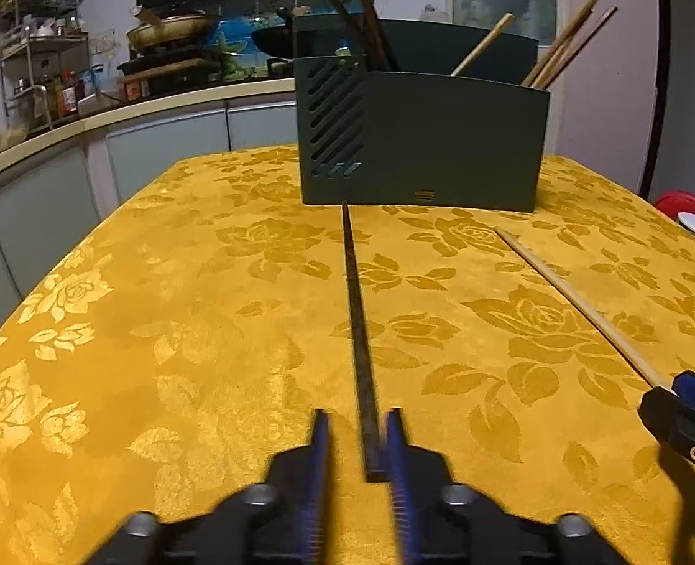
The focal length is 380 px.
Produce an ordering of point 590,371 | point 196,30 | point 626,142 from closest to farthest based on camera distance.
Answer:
point 590,371 < point 626,142 < point 196,30

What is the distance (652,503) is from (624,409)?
0.05 metres

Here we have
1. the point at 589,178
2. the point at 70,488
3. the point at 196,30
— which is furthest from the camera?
the point at 196,30

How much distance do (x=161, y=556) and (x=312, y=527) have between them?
1.31 inches

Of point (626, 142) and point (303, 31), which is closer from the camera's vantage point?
point (303, 31)

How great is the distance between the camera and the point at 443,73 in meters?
0.30

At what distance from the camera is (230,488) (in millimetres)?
107

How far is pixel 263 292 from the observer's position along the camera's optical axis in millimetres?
207

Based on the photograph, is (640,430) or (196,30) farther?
(196,30)

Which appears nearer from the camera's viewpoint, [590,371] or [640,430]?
[640,430]

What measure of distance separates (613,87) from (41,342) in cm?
106.9

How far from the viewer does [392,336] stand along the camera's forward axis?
172mm

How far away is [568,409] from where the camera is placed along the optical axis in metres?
0.13

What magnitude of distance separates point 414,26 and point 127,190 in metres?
0.98

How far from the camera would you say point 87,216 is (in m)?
0.92

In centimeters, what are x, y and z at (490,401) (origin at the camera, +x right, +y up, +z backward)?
(5.6, -4.5, -13.6)

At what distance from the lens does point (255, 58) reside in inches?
50.95

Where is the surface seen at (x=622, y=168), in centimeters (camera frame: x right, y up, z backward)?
(70.0, 31.8, -77.2)

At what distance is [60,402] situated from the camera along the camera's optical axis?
135 mm

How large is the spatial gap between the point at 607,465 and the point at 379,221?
0.745 ft

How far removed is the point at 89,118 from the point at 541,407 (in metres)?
1.20

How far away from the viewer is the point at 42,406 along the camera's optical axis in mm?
131

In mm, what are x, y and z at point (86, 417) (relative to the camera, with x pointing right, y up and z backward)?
(-113, -54, -129)
